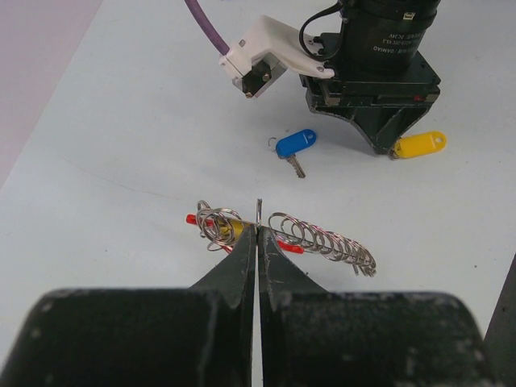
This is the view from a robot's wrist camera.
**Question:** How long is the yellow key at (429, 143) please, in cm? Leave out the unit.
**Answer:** 5.0

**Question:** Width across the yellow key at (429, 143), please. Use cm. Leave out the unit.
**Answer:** 2.1

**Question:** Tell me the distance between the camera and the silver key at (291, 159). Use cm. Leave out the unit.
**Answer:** 36.3

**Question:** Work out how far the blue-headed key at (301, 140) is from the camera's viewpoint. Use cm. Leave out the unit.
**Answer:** 36.2

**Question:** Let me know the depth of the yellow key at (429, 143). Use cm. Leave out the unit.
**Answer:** 31.0

